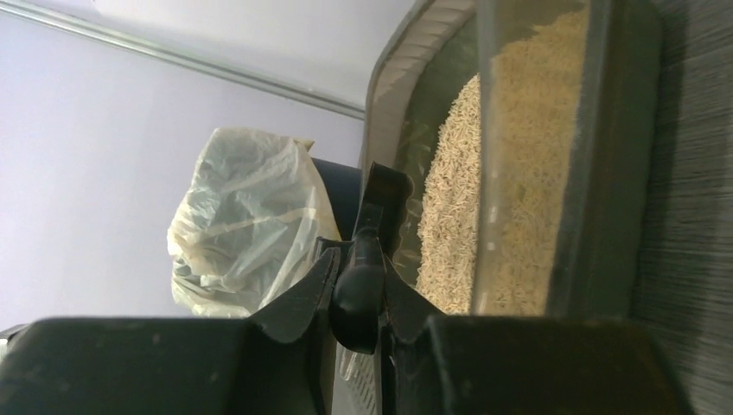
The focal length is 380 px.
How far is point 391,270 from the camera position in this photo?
118 mm

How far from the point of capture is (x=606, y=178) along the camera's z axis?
15.4cm

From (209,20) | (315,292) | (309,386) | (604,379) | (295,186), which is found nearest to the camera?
(604,379)

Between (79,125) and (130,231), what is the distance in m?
0.25

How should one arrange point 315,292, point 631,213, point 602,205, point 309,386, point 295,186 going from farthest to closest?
point 295,186, point 631,213, point 602,205, point 315,292, point 309,386

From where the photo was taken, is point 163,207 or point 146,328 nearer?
point 146,328

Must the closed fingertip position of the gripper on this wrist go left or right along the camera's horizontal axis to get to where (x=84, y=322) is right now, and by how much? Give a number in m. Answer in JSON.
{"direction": "left", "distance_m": 0.023}

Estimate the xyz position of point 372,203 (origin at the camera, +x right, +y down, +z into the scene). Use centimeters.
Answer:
(0.6, -0.5, 20.3)

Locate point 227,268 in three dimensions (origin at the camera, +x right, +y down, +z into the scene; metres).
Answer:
(-0.141, 0.059, 0.393)

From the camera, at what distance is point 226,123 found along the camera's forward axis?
885 mm

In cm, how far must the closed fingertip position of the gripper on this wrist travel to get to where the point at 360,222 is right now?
4.9

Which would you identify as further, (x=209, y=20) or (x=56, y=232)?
(x=56, y=232)

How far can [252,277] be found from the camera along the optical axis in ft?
1.30

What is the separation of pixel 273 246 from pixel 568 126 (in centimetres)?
30.3

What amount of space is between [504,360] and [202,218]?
0.39m

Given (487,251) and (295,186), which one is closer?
(487,251)

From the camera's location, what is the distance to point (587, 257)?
0.495 feet

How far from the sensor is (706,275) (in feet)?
0.52

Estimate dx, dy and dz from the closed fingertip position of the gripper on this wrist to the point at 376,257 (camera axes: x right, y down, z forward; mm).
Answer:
(8, -3, -22)

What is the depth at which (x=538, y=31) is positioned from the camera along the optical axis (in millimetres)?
168

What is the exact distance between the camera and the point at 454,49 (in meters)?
0.34

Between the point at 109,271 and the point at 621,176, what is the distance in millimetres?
944

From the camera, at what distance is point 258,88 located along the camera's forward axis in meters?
0.90

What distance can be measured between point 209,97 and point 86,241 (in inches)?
16.47

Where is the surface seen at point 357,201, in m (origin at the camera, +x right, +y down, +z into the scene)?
(-0.006, -0.013, 0.462)

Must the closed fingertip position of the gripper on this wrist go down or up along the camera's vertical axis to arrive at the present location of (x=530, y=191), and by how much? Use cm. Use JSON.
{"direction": "up", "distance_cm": 2.7}

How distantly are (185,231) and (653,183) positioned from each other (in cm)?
38.1
